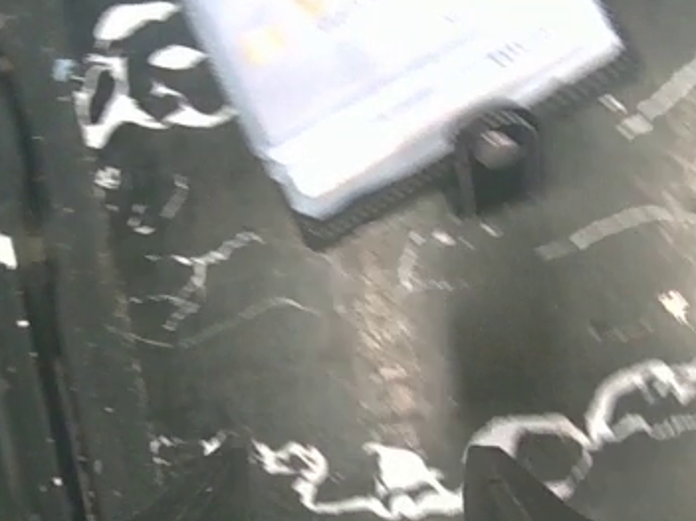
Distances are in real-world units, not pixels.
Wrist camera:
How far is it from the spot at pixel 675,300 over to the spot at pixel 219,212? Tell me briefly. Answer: About 13.4 cm.
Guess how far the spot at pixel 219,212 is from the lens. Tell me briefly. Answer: Roughly 26.3 cm.
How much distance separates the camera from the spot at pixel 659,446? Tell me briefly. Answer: The camera is 23.2 cm from the spot at pixel 659,446.
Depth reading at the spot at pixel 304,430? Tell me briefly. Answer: Close to 25.8 cm.
